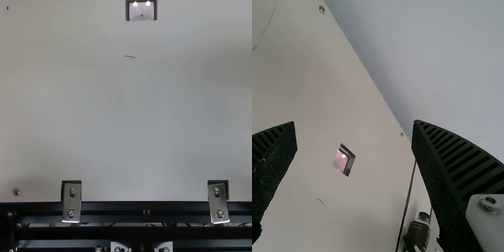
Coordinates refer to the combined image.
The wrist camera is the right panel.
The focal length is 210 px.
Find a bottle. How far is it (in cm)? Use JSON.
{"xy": [418, 231], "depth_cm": 64.6}
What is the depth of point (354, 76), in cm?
48.4
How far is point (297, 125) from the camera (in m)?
0.355
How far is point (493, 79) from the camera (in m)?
0.489
